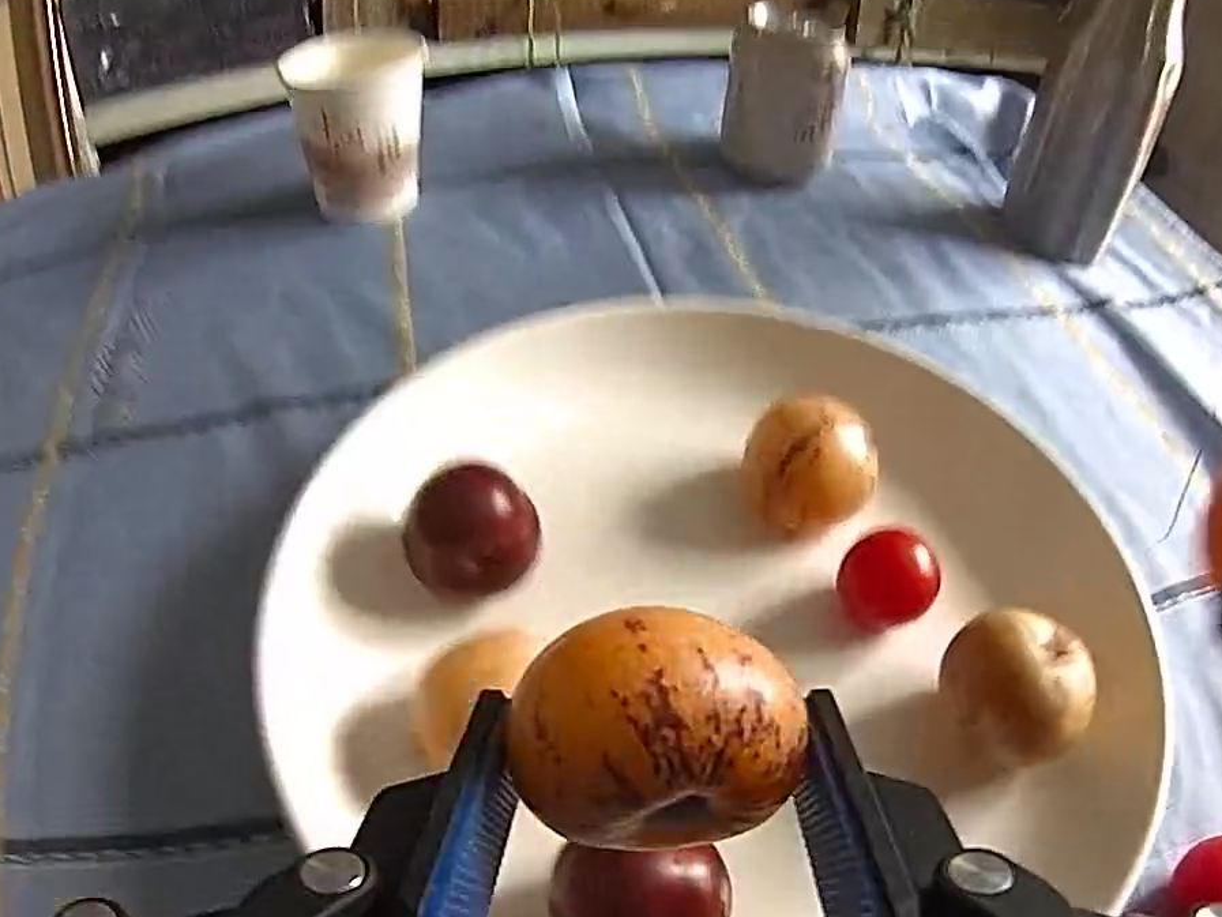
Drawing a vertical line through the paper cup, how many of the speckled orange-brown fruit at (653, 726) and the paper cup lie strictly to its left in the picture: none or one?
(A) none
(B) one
(A) none
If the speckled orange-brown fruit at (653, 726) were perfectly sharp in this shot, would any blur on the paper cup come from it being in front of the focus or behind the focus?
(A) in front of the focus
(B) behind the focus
(B) behind the focus
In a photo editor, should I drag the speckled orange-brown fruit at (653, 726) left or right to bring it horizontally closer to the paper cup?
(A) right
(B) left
(B) left
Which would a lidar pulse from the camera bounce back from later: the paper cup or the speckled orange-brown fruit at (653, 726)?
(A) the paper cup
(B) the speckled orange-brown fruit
(A) the paper cup
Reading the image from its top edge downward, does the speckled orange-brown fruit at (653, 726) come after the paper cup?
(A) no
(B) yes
(B) yes
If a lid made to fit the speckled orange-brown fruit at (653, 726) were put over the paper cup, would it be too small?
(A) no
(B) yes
(B) yes
